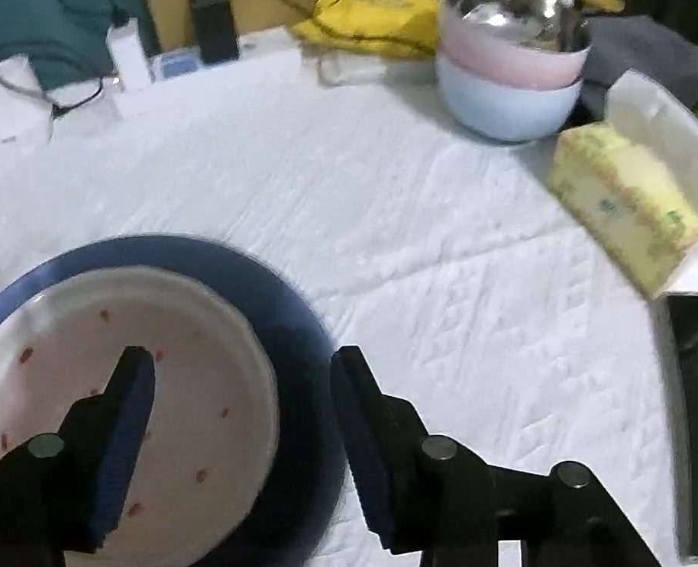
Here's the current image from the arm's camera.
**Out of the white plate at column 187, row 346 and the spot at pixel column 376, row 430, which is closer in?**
spot at pixel column 376, row 430

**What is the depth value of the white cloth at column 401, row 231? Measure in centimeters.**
30.0

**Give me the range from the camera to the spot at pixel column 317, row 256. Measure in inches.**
11.4

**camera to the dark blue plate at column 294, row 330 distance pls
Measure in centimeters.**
16.4

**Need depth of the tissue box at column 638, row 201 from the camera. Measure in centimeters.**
24.5

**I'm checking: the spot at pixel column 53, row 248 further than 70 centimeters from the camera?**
Nope.

